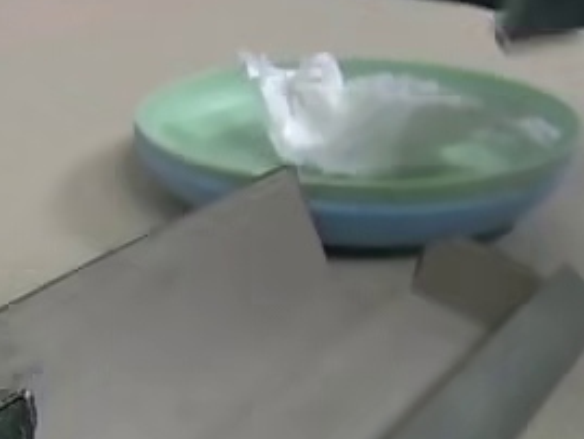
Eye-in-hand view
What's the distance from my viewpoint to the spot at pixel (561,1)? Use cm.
Approximately 25.6 cm.

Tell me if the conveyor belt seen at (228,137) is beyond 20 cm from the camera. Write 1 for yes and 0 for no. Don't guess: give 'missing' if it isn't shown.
missing

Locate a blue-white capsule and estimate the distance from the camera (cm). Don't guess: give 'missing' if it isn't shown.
missing

